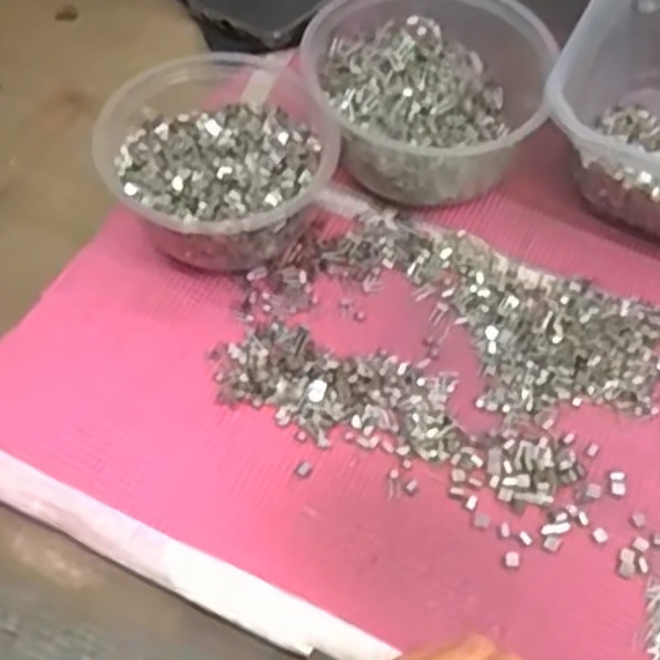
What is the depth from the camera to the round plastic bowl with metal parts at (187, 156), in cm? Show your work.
Edges: (91, 155), (339, 155)
Real span across the view ≈ 12.8 cm
Span in pixels = 339 - 91 = 248 px
Focal length ≈ 920 px
Depth = focal length · real span / span in pixels = 920 · 12.8 / 248 = 47.5 cm
